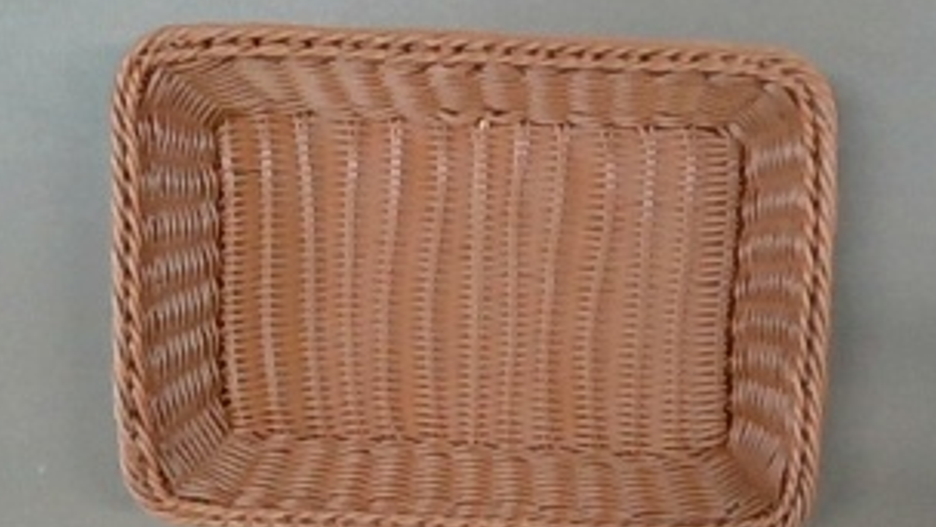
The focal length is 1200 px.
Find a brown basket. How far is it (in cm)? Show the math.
Pixel: (463, 288)
Edges: (116, 271), (827, 303)
Size in the image = √((827 − 116)² + (303 − 271)²) = 712 px
True size ≈ 34.3 cm
Depth = focal length × true size / size in the image = 1200 × 34.3 / 712 = 57.8 cm
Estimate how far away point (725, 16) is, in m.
0.618
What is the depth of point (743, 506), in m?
0.600
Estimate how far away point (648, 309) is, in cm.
63.3
